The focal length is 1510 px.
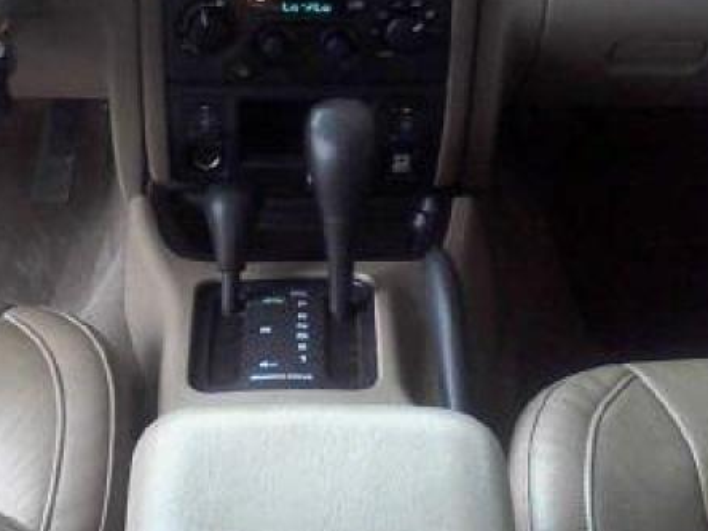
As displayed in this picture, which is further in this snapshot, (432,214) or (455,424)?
(432,214)

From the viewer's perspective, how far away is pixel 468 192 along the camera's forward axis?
6.82 ft

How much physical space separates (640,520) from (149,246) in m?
0.84

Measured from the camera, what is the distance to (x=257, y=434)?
113 cm

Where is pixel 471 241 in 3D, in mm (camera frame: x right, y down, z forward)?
(154, -32, 2028)

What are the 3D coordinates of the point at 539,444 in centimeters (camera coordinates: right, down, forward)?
(17, 17, 145)

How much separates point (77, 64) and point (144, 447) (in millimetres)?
916

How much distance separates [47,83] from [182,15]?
29cm

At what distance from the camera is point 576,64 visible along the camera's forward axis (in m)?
1.97

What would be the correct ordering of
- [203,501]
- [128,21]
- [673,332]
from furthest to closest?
[673,332] → [128,21] → [203,501]

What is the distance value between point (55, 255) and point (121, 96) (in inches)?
21.8

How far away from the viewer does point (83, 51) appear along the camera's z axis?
6.29 ft

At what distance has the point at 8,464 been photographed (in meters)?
1.47

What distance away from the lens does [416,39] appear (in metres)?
1.85

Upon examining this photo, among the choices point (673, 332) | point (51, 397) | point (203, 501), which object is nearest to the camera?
point (203, 501)

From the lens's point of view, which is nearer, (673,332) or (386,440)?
(386,440)

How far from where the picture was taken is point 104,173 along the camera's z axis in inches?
96.6

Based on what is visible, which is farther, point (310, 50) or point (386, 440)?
point (310, 50)

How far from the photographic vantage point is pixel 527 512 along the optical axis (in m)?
1.40

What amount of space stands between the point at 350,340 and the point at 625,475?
0.52 meters

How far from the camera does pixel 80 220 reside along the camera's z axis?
242cm

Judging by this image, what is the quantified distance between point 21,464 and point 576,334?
1.14m

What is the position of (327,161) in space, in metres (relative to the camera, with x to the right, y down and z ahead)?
(-0.03, -0.12, 1.79)
